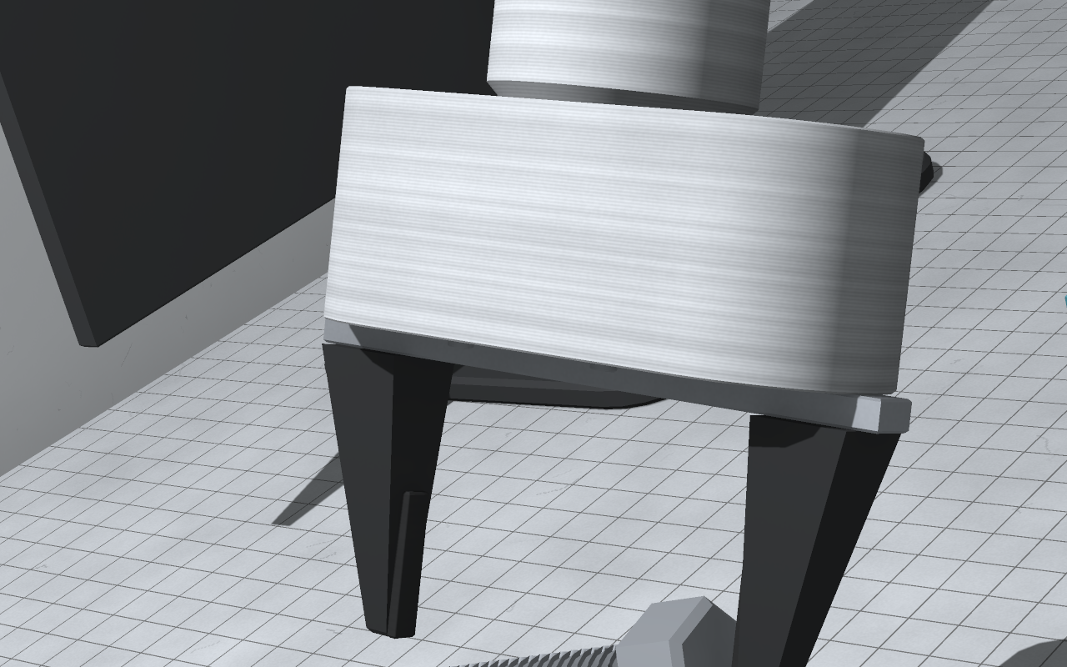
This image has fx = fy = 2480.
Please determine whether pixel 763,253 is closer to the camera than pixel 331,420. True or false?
true
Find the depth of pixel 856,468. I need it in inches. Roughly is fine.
17 inches
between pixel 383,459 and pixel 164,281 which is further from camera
pixel 164,281
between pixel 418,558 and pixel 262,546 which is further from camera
pixel 262,546
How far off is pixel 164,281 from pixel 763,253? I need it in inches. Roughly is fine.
15 inches
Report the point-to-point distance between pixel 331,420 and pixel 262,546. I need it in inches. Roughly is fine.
4 inches
